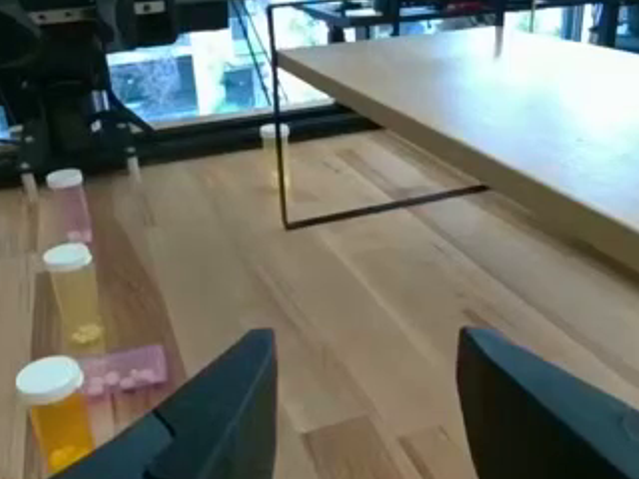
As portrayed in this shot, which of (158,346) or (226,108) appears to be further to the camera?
(226,108)

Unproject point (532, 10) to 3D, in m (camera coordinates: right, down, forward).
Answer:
(0.876, -0.942, 2.667)

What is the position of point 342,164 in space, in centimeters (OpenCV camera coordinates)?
(2.4, -7.8, 67.9)

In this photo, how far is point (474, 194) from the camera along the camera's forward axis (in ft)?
1.934

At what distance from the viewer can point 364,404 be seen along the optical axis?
343 mm

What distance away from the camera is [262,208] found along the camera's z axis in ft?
1.923

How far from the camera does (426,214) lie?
1.834 feet

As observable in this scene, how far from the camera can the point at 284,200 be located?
54.9cm

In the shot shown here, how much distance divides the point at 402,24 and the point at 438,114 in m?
2.330

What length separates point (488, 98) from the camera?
1.064ft

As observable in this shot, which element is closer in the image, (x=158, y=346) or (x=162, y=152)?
(x=158, y=346)

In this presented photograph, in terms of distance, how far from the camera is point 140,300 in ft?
1.475

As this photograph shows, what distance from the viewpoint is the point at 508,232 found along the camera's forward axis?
0.519 m

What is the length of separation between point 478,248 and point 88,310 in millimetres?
284

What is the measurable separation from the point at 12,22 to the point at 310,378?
1.098 ft

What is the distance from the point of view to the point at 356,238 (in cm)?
52.2

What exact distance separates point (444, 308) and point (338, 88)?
158mm

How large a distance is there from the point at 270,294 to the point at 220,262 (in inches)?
2.62

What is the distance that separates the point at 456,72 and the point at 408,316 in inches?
6.03

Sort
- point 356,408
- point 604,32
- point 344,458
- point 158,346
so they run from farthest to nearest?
point 604,32
point 158,346
point 356,408
point 344,458

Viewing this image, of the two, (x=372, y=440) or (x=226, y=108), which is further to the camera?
(x=226, y=108)

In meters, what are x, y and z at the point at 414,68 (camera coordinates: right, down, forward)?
(0.058, -0.104, 0.395)

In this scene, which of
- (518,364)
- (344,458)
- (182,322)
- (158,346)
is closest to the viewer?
(518,364)
